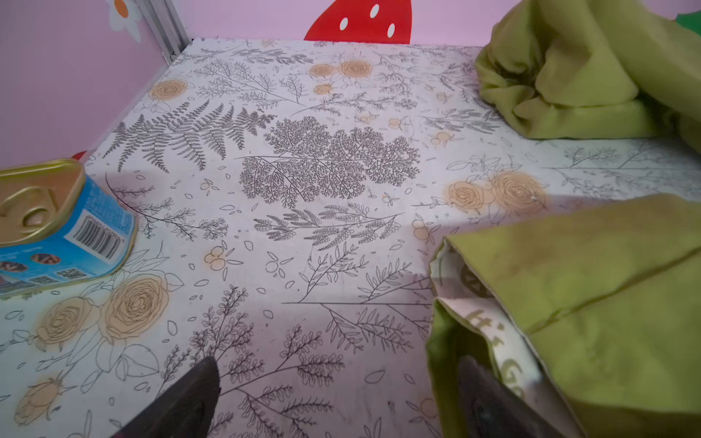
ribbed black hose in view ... No
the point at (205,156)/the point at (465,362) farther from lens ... The point at (205,156)
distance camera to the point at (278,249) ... 16.6cm
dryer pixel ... Can't see any dryer
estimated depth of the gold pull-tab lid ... 12.9cm
